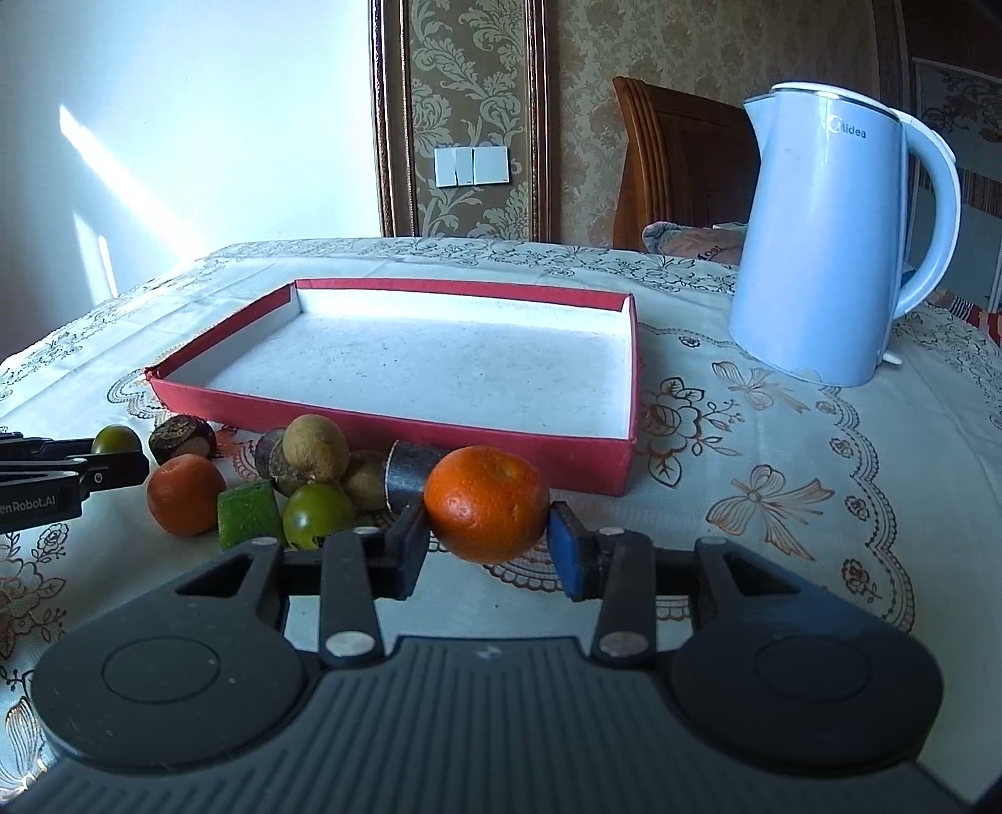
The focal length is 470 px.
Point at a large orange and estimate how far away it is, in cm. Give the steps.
Position in the image: (485, 498)
Edges: (472, 560), (499, 449)
Size in the image = sqrt((499 - 472)^2 + (560 - 449)^2) = 114 px
Actual size ≈ 3.5 cm
Distance from the camera = focal length * actual size / size in the image = 470 * 3.5 / 114 = 14.4 cm
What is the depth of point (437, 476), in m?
0.14
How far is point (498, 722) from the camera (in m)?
0.04
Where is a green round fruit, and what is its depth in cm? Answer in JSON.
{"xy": [113, 439], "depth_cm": 19.7}
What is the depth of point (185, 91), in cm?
70.2
